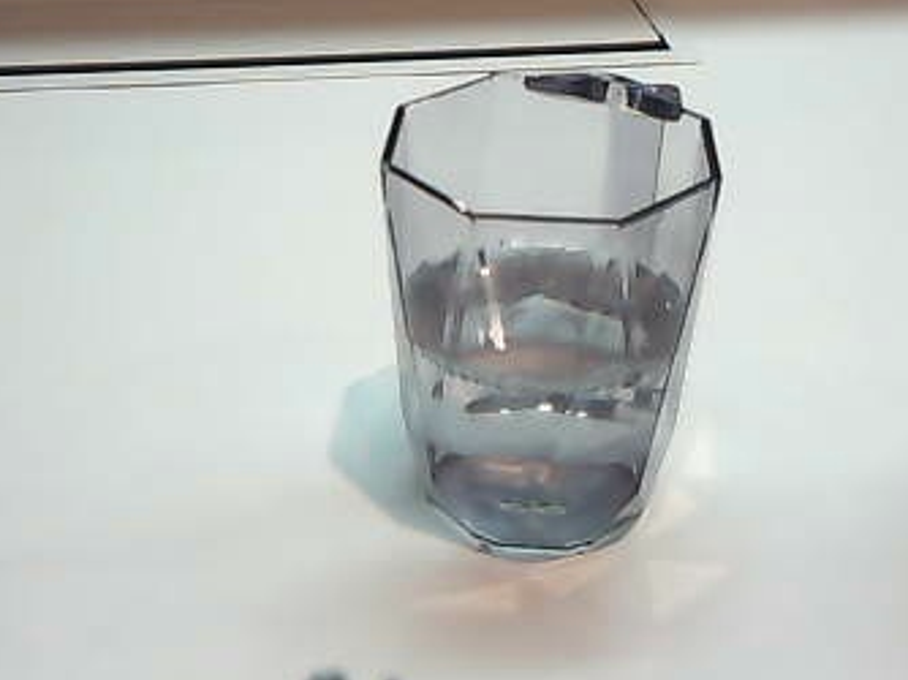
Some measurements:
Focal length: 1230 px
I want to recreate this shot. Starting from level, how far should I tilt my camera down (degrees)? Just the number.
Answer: 36
